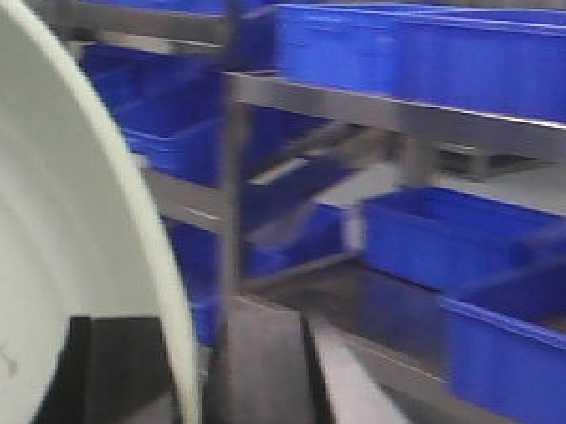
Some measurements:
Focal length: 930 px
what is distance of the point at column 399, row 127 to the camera 179 cm
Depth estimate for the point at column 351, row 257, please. 237 cm
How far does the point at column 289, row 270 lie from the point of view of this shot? 224 cm
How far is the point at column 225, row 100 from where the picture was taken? 199 cm
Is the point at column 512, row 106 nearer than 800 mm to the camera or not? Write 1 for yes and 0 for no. 0
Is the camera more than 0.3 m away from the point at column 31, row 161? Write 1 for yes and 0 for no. 0
